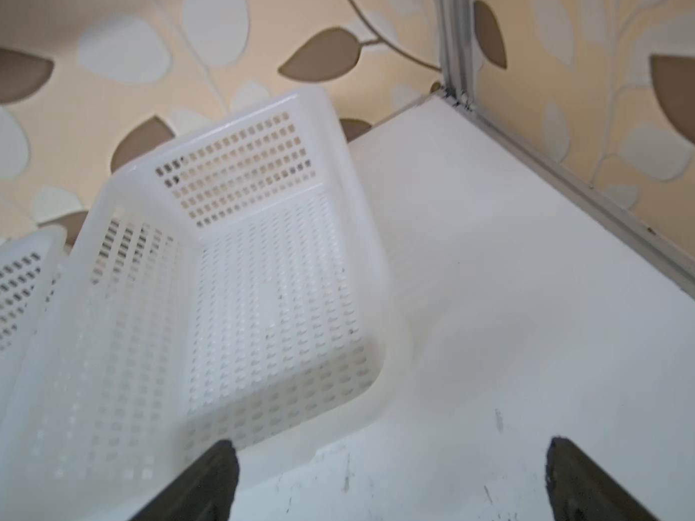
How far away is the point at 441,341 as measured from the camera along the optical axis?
0.27 metres

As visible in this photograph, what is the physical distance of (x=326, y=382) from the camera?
284 mm

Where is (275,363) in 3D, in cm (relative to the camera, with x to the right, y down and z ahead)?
(-6.2, 8.7, 31.3)

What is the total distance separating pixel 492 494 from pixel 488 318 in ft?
0.39

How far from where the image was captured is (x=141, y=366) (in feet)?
1.05

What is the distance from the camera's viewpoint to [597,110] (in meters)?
0.31

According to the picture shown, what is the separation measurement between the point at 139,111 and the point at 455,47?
405mm

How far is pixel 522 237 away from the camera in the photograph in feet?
0.97

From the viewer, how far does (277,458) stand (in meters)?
0.17

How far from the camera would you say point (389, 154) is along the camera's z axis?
0.43 metres

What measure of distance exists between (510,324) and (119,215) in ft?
1.30

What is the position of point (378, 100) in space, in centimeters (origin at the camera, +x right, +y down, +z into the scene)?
(4.9, -22.0, 49.5)

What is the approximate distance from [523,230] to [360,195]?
0.17 metres

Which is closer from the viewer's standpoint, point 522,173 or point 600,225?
point 600,225

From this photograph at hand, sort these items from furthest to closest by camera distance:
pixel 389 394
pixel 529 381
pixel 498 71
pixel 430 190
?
1. pixel 498 71
2. pixel 430 190
3. pixel 529 381
4. pixel 389 394

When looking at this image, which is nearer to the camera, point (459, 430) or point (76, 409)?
point (459, 430)

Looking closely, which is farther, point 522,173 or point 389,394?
point 522,173

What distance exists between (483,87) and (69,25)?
477 mm

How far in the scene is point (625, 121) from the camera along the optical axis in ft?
0.94

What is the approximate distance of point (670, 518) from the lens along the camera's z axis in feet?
0.54

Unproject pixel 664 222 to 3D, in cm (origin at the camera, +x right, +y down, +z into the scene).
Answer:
(30.7, -3.4, 28.7)

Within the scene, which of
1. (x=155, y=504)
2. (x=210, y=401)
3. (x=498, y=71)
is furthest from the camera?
(x=498, y=71)

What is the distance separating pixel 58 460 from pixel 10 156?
0.33m
